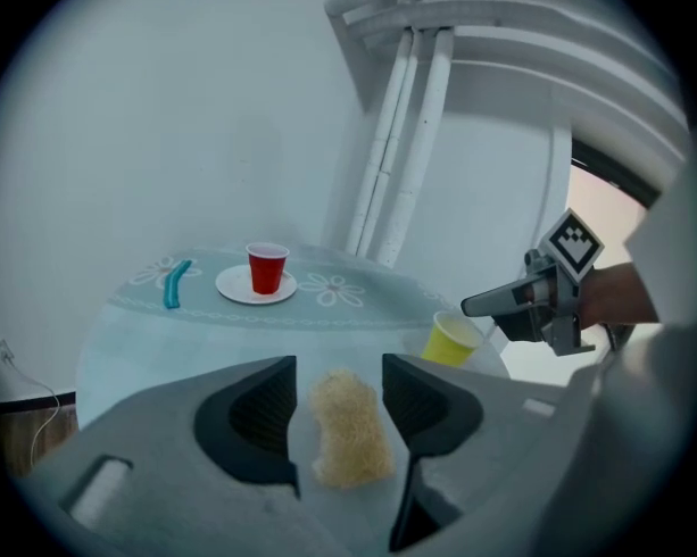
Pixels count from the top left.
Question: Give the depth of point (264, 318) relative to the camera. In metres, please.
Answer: 0.244 m

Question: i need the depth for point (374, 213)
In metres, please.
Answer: 0.723 m

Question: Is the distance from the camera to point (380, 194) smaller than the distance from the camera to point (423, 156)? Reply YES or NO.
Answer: NO

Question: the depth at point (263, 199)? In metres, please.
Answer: 0.671 m

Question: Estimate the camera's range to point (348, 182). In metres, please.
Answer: 1.011 m

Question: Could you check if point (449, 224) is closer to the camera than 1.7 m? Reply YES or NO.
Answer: YES

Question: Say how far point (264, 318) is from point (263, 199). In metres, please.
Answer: 0.646 m

